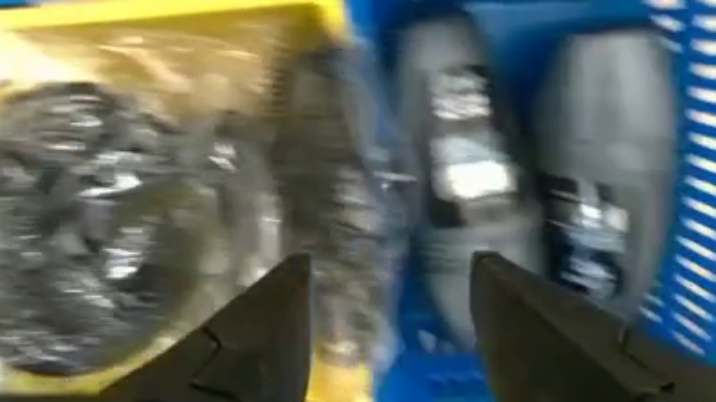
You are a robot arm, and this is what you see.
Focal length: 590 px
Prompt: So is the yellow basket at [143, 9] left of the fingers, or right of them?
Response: left

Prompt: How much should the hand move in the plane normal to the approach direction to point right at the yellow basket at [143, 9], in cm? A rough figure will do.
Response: left: 6 cm; up: 4 cm

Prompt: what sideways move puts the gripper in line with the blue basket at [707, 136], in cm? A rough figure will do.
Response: right: 10 cm

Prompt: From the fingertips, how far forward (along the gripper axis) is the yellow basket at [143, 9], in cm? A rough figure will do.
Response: approximately 6 cm

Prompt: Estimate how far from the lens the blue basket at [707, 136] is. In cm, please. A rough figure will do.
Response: approximately 18 cm

